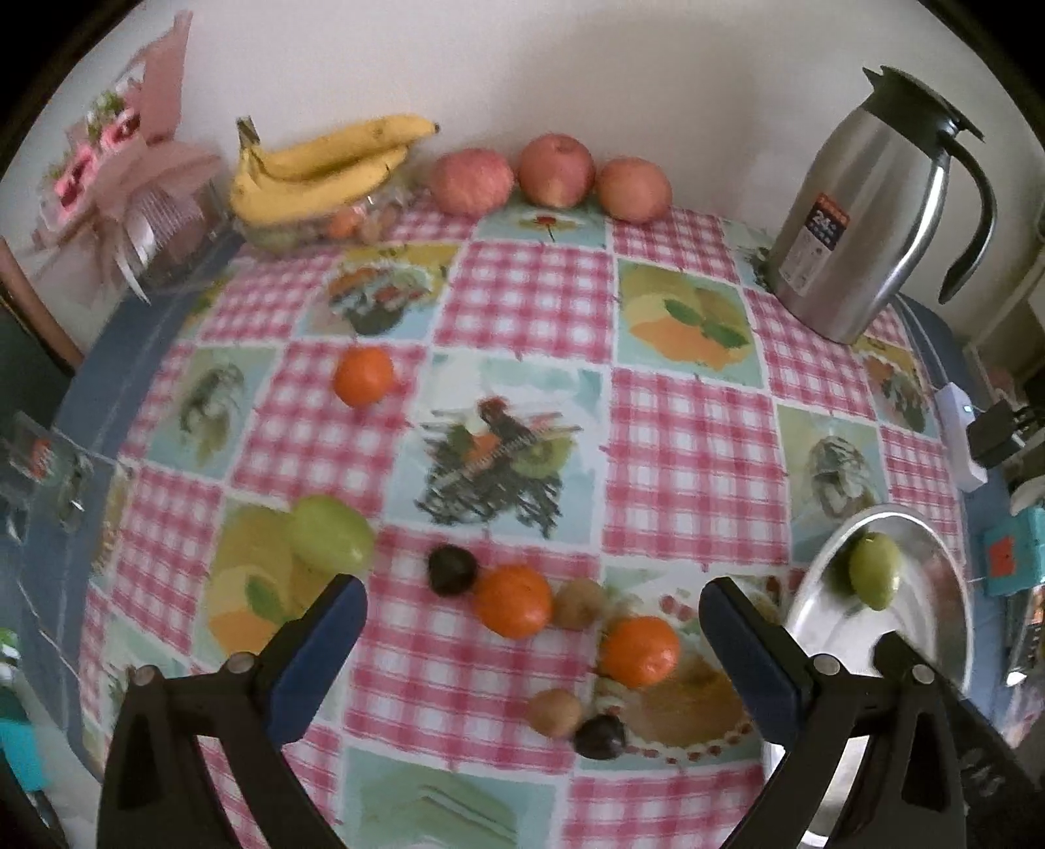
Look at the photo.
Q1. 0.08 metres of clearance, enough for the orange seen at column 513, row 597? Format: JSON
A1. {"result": true}

